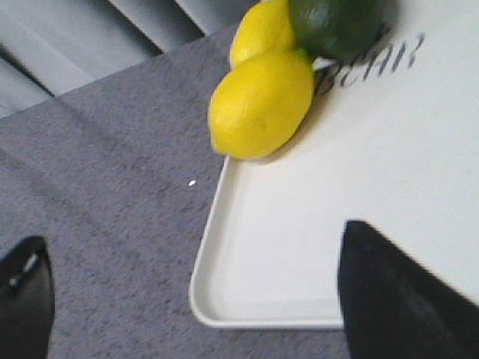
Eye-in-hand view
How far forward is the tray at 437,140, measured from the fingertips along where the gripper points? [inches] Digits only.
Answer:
8.8
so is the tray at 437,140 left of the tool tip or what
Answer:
no
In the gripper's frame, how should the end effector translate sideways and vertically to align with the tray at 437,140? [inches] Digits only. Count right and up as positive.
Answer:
[5.6, -2.6]
